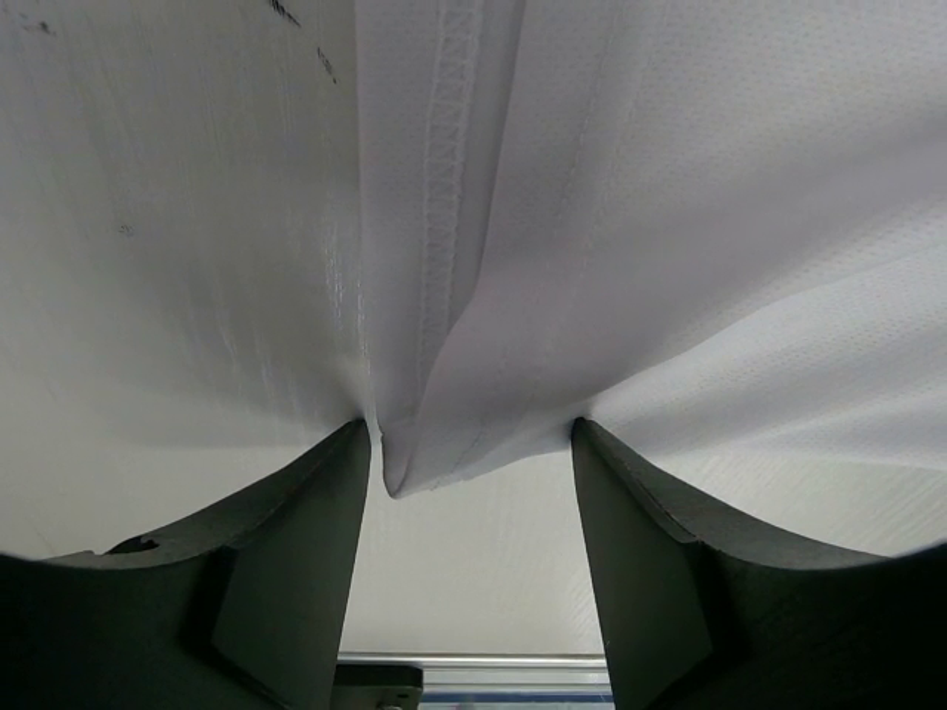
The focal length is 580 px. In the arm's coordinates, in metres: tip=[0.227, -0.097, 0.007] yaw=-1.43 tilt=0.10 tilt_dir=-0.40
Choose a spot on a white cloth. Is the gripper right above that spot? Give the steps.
White cloth: pixel (656, 221)
Spot straight below the gripper: (471, 431)
Offset right in the image ≈ 0.033 m
Offset up in the image ≈ 0.064 m
Image right, in the arm's axes = (cos(yaw), sin(yaw)) = (cos(-1.43), sin(-1.43)) = (0.140, -0.990)
Image up, in the arm's axes = (-sin(yaw), cos(yaw)) = (0.990, 0.140)
Move = offset right × image right + offset up × image up = 0.033 × (0.140, -0.990) + 0.064 × (0.990, 0.140) = (0.068, -0.024) m
Goal = tip + move = (0.227, -0.097) + (0.068, -0.024) = (0.295, -0.121) m
Length of the move = √(0.068² + (-0.024)²) = 0.072 m
Lined up (within 0.02 m)? 0.072 ≥ 0.02, so no
